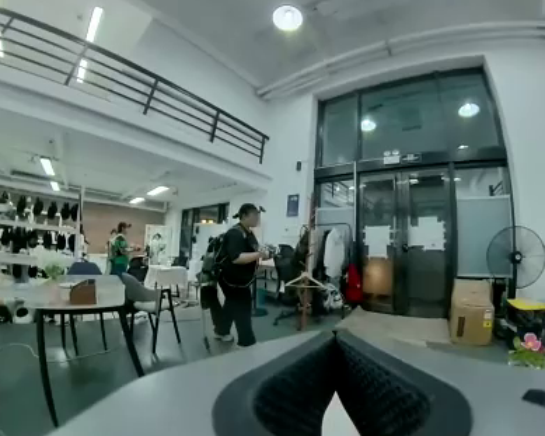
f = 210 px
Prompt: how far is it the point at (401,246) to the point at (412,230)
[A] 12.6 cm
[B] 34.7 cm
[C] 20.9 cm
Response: B

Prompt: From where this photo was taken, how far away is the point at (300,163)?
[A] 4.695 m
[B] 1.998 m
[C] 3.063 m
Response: A

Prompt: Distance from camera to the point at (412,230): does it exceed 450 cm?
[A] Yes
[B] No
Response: B

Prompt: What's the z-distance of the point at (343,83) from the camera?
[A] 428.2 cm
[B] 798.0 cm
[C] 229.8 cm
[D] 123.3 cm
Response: A

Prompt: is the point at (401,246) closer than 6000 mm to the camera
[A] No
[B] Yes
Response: B

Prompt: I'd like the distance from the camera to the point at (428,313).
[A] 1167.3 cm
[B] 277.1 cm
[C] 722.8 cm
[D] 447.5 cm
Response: B

